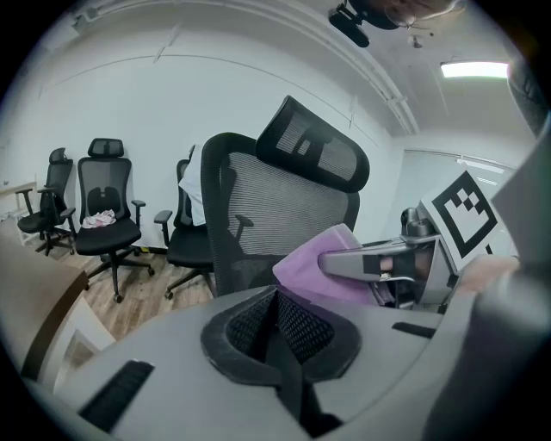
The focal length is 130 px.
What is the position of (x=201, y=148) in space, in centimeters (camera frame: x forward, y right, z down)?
(87.4, -59.3, -60.0)

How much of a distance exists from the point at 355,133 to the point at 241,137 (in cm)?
205.2

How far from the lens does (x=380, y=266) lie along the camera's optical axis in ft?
0.33

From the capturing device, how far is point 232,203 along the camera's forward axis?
0.24 meters

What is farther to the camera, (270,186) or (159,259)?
(159,259)

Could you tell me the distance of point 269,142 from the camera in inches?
8.83

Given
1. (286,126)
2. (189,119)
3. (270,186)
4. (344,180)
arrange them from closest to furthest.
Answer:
(286,126), (270,186), (344,180), (189,119)

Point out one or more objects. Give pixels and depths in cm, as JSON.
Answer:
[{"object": "cloth", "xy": [311, 269], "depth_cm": 15.9}]

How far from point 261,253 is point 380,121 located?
9.678 feet

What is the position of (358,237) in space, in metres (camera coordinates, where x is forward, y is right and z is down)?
(2.035, 1.439, 0.235)

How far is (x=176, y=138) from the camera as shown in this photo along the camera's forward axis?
2.774 feet

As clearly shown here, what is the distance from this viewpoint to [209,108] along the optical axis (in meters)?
0.86

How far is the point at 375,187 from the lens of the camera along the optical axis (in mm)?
1882

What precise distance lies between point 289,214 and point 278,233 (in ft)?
0.18

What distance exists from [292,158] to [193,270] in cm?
109.3

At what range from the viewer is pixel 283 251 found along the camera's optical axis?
1.004 ft

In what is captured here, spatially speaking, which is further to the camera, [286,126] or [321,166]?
[321,166]

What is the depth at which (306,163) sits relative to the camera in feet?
0.98
